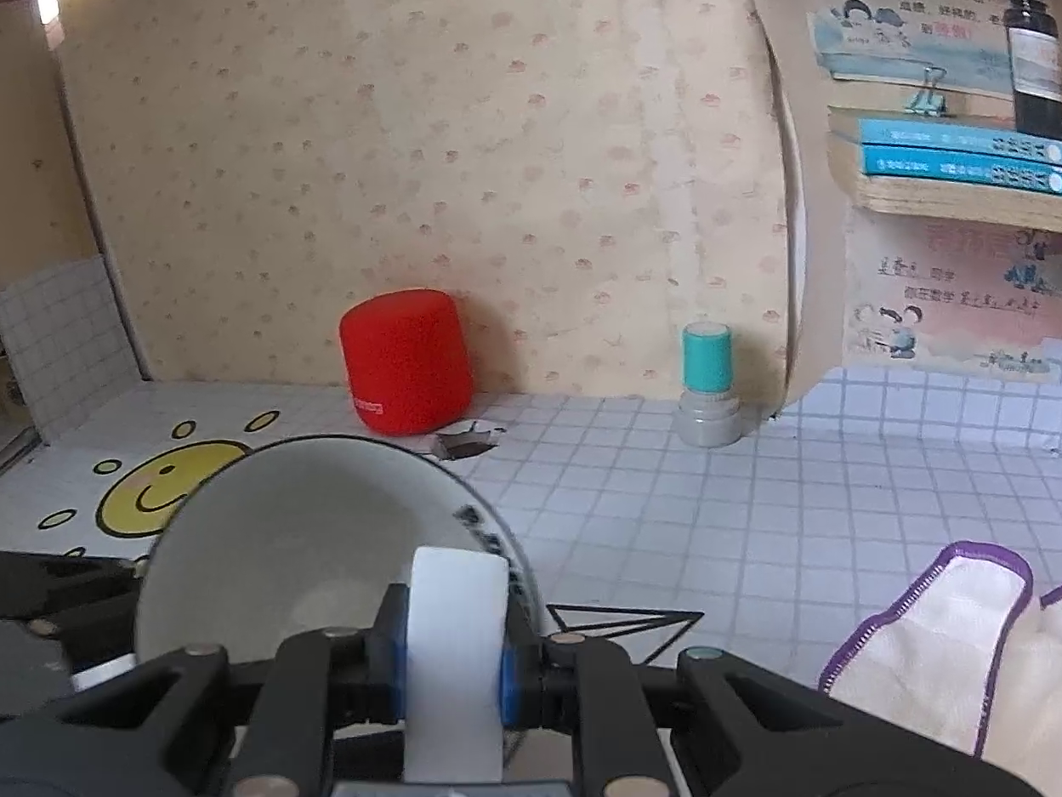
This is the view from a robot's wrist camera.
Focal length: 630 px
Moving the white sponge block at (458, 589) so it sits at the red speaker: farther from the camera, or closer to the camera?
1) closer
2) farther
2) farther
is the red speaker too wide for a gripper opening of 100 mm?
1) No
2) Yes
1) No
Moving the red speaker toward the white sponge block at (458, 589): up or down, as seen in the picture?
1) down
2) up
1) down
